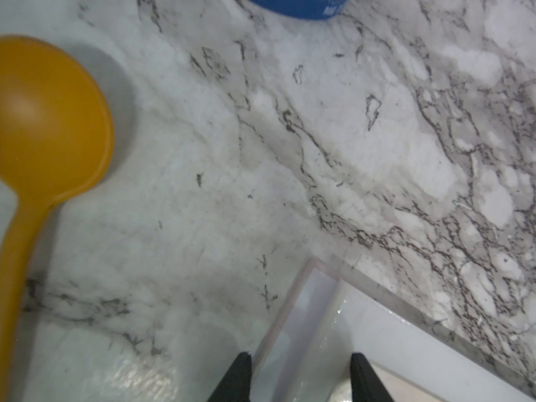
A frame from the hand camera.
In gripper coordinates, how is the orange spoon located at (31, 126) offset from the fingertips? (in mm)

Left: 79 millimeters, then up: 80 millimeters, then forward: 15 millimeters.

